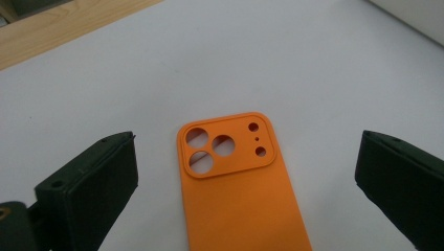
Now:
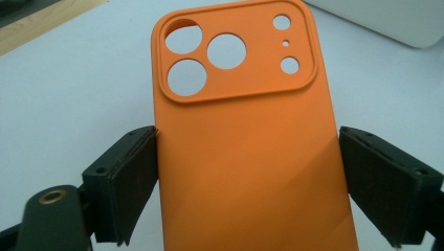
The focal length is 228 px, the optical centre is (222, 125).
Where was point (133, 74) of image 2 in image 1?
[196, 112]
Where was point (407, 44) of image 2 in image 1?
out of view
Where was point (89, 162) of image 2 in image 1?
[129, 242]
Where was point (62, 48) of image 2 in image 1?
[109, 56]
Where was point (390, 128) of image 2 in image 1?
out of view
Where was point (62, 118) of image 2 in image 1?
hidden
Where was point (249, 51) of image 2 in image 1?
moved
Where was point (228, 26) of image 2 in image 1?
moved
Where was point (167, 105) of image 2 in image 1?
moved
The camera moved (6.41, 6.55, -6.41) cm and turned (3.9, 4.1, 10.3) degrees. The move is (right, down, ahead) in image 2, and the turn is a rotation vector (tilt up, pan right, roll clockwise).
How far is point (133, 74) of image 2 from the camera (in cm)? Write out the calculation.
Match in image 1: (196, 112)
Lens distortion: small
With the camera's turn undone = (196, 112) rotated by (-3.9, -4.1, -10.3) degrees = (179, 134)
Parallax in y = 134 − 74 = 60 px
Pixels from centre = 134 − 125 = 9 px
Depth = (focal length × move down − pixels from centre × move ahead) ÷ parallax = (228 × 6.55 − 9 × (-6.41)) ÷ 60 = (1493.4 − (-57.69)) ÷ 60 = 1551.09 ÷ 60 = 25.9 cm
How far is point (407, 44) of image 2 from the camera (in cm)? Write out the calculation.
Match in image 1: out of view, so can't triangulate
Depth ≈ 26.7 cm
